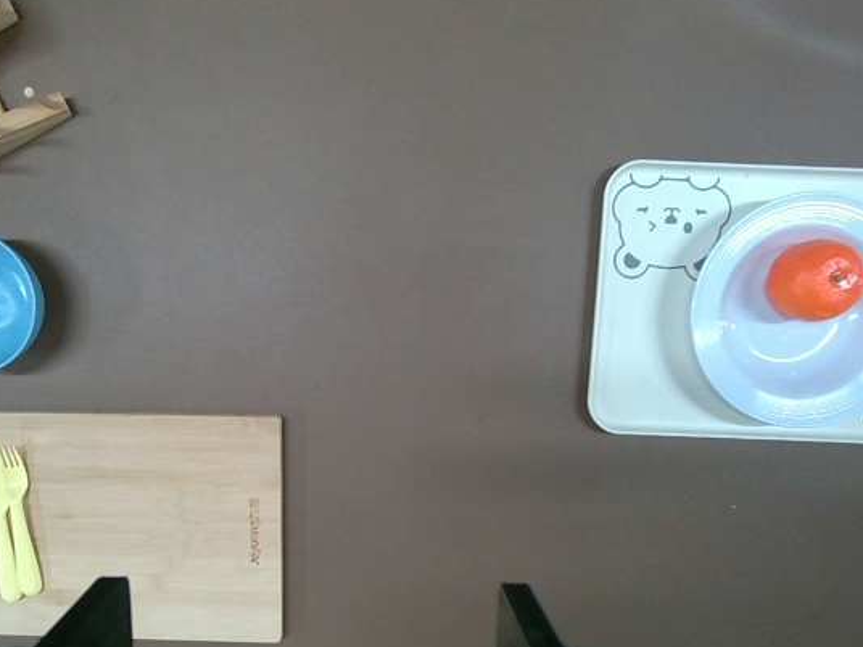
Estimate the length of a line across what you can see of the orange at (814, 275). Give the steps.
True size: about 7.2 cm
Edge pixels: (814, 240), (814, 319)
Apparent size = 319 - 240 = 79 px
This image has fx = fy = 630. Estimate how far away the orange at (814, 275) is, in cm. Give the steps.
Distance = focal length * true size / apparent size = 630 * 7.2 / 79 = 57.4 cm
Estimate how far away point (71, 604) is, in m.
0.648
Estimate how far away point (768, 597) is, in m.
0.641
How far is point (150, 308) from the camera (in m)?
0.624
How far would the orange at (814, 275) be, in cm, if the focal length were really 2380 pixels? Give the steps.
Distance = focal length * true size / apparent size = 2380 * 7.2 / 79 = 216.9 cm
